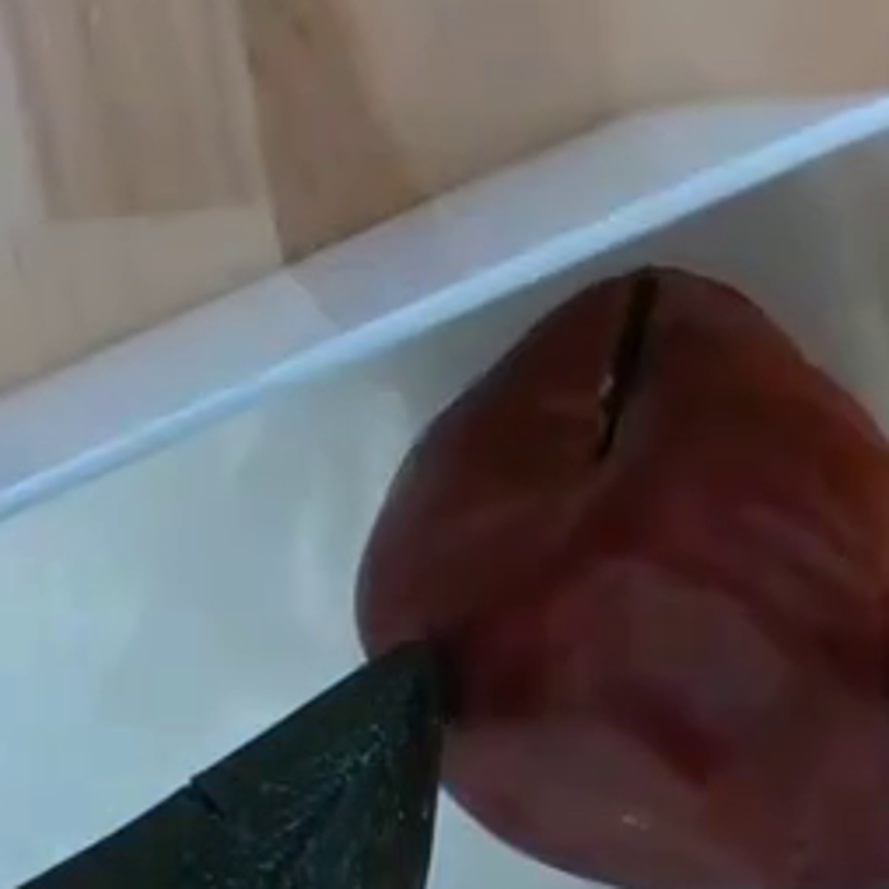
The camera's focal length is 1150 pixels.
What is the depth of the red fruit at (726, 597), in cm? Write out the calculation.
Actual size ≈ 5.5 cm
Endpoints: (495, 829), (883, 441)
Size in pixels = √((883 - 495)² + (829 - 441)²) = 549 px
Depth = focal length · actual size / size in pixels = 1150 · 5.5 / 549 = 11.5 cm
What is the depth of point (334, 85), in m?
0.143
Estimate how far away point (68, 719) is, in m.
0.173
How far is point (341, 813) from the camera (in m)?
0.072
